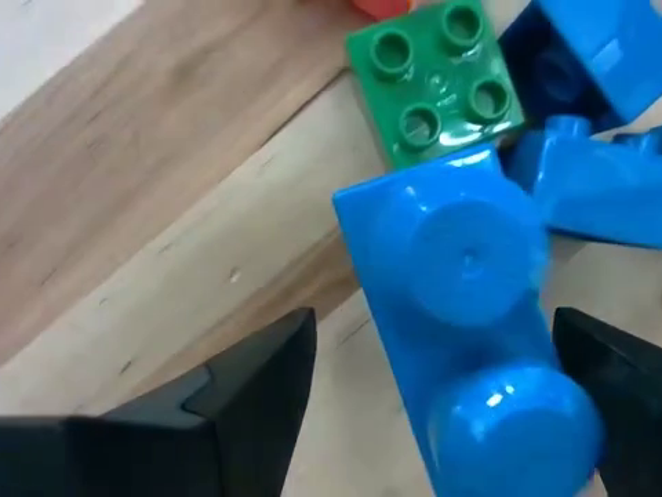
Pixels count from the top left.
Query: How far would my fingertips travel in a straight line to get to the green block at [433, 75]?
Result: Approximately 0.058m.
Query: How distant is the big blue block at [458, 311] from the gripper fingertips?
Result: About 0.045m straight-line.
